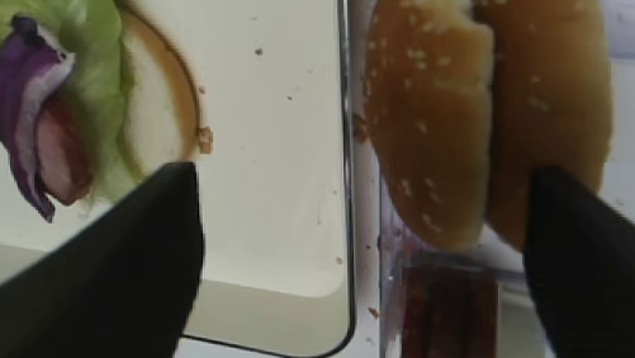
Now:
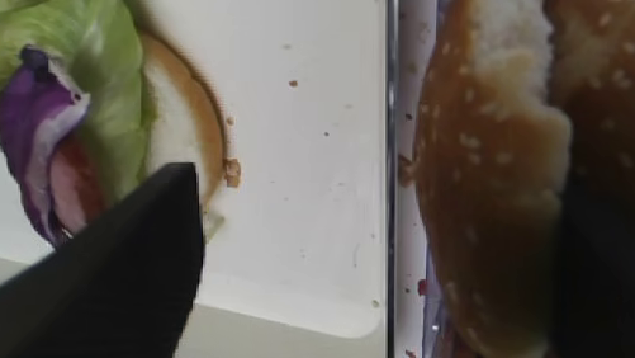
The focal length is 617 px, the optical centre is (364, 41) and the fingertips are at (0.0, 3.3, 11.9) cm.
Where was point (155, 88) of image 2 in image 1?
[133, 57]
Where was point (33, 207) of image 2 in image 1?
[20, 168]
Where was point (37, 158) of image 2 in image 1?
[25, 115]
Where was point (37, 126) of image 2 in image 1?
[26, 84]
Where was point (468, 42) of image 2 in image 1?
out of view
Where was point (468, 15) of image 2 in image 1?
out of view
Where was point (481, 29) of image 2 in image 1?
out of view
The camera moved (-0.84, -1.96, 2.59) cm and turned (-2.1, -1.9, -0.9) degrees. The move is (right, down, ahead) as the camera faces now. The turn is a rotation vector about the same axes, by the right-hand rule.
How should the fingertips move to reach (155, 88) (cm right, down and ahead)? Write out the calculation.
Match in image 1: (133, 57)
Lens distortion: small
Corrected for the turn = (133, 57) rotated by (2.1, 1.9, 0.9) degrees = (156, 31)
Shift in y = 31 − 88 = -57 px
Pixels from centre = 31 − 41 = -10 px
Depth = (focal length × move down − pixels from centre × move ahead) ÷ shift = (617 × (-1.96) − (-10) × 2.59) ÷ (-57) = (-1209.32 − (-25.9)) ÷ (-57) = -1183.42 ÷ (-57) = 20.8 cm
Right of the camera = (x − centre x) × depth ÷ focal length = (155 − 364) × 20.8 ÷ 617 = -7.0 cm
Down from the camera = (y − centre y) × depth ÷ focal length = (88 − 41) × 20.8 ÷ 617 = 1.6 cm
Offset = (right, down, depth) − fingertips = (-7.0, 1.6, 20.8) − (0.0, 3.3, 11.9) = (-7.0, -1.7, 8.9) cm
Would closing now pinch that exact spot? no
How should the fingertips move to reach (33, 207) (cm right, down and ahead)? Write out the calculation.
Match in image 1: (20, 168)
Lens distortion: small
Corrected for the turn = (20, 168) rotated by (2.1, 1.9, 0.9) degrees = (47, 137)
Shift in y = 137 − 207 = -70 px
Pixels from centre = 137 − 41 = 96 px
Depth = (focal length × move down − pixels from centre × move ahead) ÷ shift = (617 × (-1.96) − 96 × 2.59) ÷ (-70) = (-1209.32 − 248.64) ÷ (-70) = -1457.96 ÷ (-70) = 20.8 cm
Right of the camera ≈ -11.0 cm
Down from the camera ≈ 5.5 cm
Offset = (right, down, depth) − fingertips = (-11.0, 5.5, 20.8) − (0.0, 3.3, 11.9) = (-11.0, 2.2, 8.9) cm
Would closing now pinch that exact spot? no
